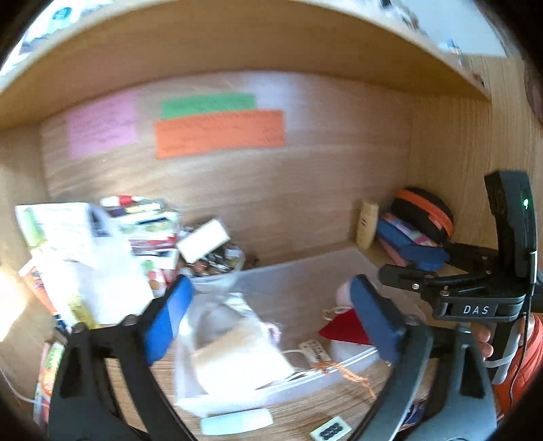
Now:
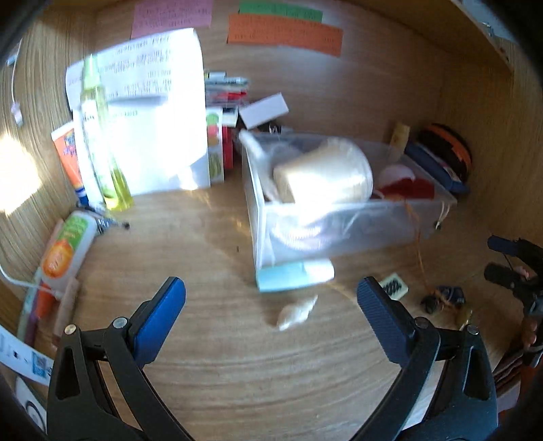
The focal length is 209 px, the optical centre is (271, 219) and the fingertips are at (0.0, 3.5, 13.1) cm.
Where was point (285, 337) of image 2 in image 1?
out of view
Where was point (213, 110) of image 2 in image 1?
[146, 258]
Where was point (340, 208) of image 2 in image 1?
[260, 391]
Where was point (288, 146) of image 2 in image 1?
[217, 307]
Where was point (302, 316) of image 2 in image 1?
out of view
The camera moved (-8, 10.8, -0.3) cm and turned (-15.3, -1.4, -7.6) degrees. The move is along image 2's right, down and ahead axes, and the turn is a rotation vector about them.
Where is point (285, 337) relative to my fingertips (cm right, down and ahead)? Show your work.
Same point in image 1: out of view, so can't triangulate
Depth by eye ≈ 14.7 cm
Right of the camera ≈ 1.1 cm
Down from the camera ≈ 9.3 cm
Offset = (right, down, depth) − fingertips = (1.1, 9.3, 14.7) − (0.0, 3.5, 13.1) = (1.1, 5.8, 1.6) cm
Between the fingers? no
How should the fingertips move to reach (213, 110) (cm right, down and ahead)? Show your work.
Same point in image 1: (146, 258)
Lens distortion: too large to triangulate
Depth by eye ≈ 24.4 cm
Right of the camera ≈ -7.7 cm
Down from the camera ≈ -14.5 cm
Offset = (right, down, depth) − fingertips = (-7.7, -14.5, 24.4) − (0.0, 3.5, 13.1) = (-7.7, -18.0, 11.3) cm
Between the fingers? no
